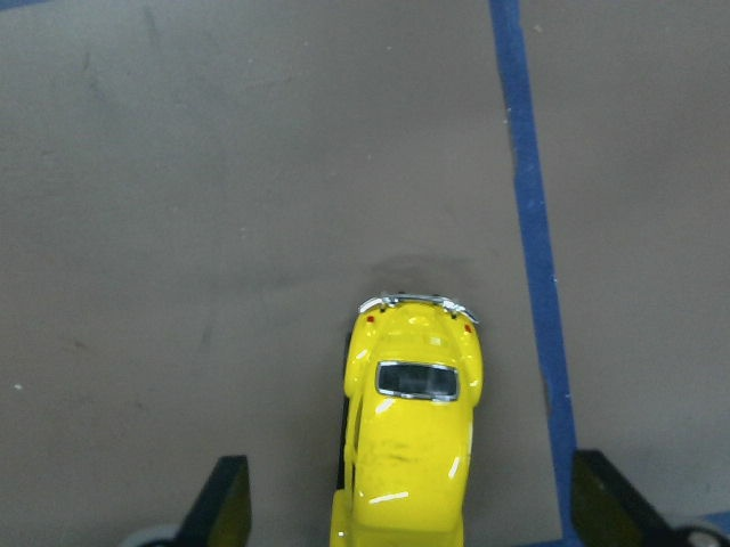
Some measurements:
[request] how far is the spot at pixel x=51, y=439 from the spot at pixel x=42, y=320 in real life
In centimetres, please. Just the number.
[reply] 4.6
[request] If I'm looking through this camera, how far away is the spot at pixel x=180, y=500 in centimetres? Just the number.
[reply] 20.2
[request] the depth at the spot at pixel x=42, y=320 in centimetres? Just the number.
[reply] 19.4
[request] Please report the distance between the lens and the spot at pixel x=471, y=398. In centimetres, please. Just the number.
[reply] 16.5
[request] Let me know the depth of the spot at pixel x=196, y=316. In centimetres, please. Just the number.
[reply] 19.2
